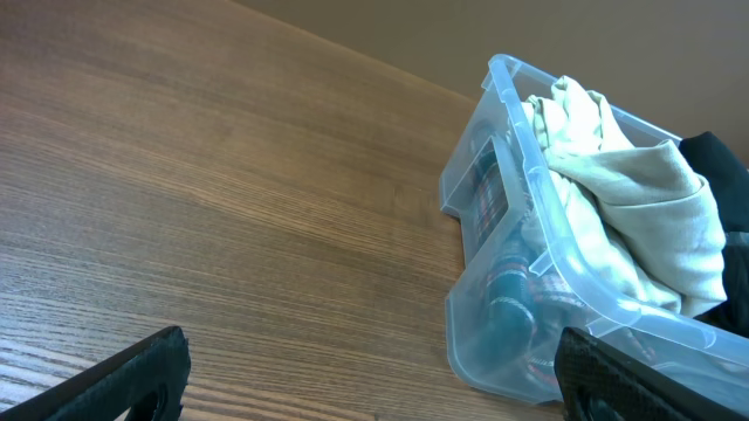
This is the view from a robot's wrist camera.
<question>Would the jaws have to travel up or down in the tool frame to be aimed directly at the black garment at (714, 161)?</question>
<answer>down</answer>
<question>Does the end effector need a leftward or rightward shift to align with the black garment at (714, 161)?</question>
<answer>right</answer>
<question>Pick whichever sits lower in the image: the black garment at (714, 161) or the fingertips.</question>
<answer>the fingertips</answer>
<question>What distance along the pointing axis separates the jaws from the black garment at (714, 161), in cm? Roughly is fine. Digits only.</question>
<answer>24</answer>
